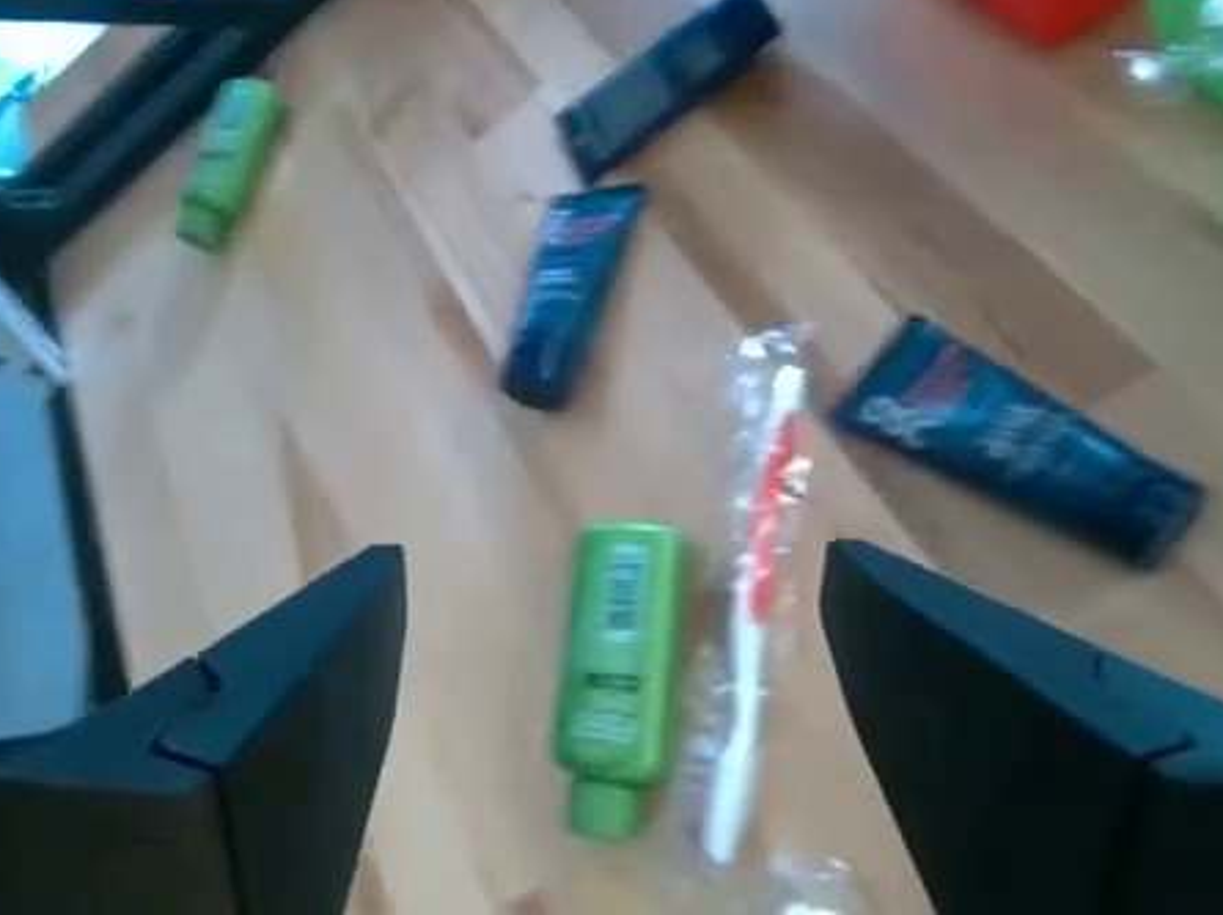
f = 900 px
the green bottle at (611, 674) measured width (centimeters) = 3.7
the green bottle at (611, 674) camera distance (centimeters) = 28.0
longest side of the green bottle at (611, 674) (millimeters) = 97
